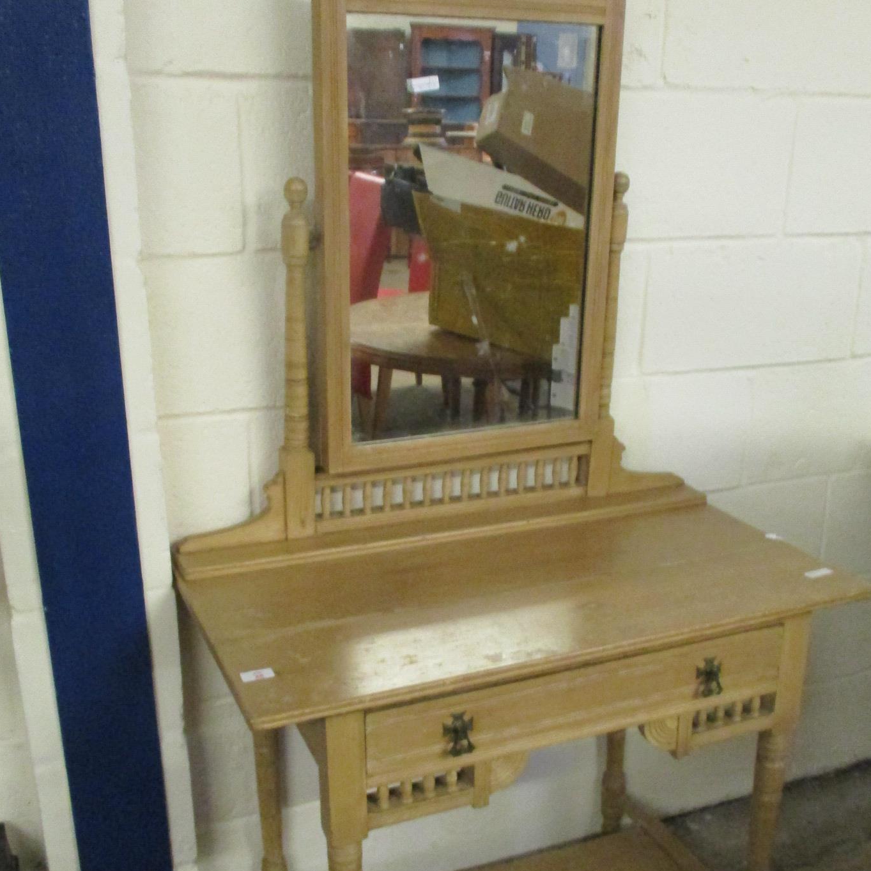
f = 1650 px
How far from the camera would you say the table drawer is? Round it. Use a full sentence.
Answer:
The distance from the camera to the table drawer is 7 feet.
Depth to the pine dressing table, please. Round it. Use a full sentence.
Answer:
The pine dressing table sits 8 feet from the camera.
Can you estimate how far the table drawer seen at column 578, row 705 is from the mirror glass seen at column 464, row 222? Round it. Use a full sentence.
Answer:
As the crow flies, the mirror glass seen at column 464, row 222 to the table drawer seen at column 578, row 705 is 2 feet.
